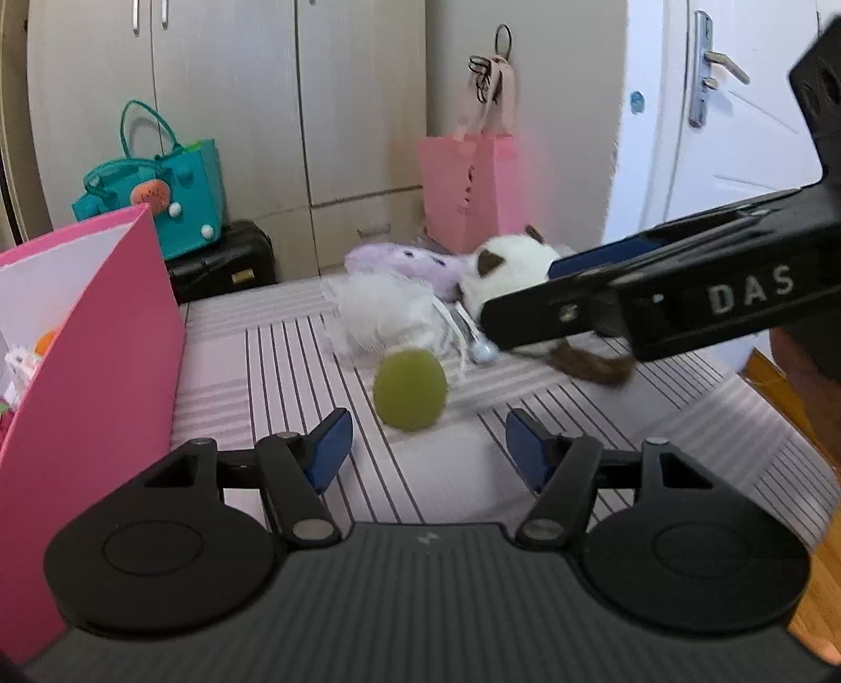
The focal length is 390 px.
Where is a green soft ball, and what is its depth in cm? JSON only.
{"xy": [410, 382], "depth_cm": 19.4}
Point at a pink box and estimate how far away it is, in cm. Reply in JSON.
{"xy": [112, 264], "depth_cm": 14.7}
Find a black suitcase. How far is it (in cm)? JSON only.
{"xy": [240, 261], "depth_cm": 73.6}
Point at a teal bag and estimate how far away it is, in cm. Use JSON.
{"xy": [188, 224], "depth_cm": 66.2}
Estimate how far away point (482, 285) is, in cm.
25.5
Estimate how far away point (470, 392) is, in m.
0.236
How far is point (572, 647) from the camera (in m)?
0.035
